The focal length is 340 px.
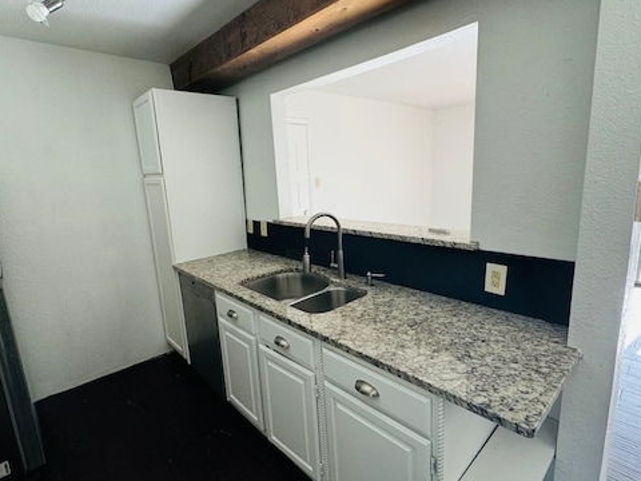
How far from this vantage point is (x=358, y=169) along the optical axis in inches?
175

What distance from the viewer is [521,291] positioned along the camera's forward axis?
53.7 inches

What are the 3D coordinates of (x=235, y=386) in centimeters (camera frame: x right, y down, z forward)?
(-51, 87, 200)

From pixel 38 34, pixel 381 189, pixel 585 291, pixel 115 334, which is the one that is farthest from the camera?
pixel 381 189

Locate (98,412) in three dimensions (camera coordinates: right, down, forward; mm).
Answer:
(-1473, 1136, 2208)

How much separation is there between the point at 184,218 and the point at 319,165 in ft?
6.55

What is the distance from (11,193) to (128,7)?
4.50 ft

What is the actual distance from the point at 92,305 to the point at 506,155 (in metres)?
2.79

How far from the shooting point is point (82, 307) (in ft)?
7.95

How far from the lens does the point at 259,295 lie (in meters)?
1.75

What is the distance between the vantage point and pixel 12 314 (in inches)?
84.8

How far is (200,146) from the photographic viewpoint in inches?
95.5

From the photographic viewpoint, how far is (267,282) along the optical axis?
212cm

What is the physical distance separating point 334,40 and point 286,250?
53.8 inches

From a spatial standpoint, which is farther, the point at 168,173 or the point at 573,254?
the point at 168,173

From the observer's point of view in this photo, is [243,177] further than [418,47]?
Yes

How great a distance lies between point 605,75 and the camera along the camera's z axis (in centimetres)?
95

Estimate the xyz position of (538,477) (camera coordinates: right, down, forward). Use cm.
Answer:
(72, 78, 112)

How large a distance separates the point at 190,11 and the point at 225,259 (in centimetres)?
155

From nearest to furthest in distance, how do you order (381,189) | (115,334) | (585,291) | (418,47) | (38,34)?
(585,291) → (418,47) → (38,34) → (115,334) → (381,189)

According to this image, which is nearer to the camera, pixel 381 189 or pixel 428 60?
pixel 428 60

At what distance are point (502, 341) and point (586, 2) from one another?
44.5 inches

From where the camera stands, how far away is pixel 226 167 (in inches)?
102
